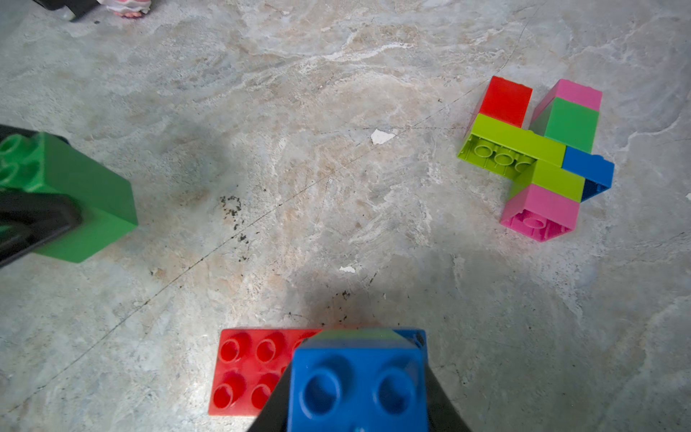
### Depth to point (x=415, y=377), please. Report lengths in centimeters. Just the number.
6.1

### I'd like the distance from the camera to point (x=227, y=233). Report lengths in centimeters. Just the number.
19.1

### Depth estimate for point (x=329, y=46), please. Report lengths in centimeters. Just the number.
26.1

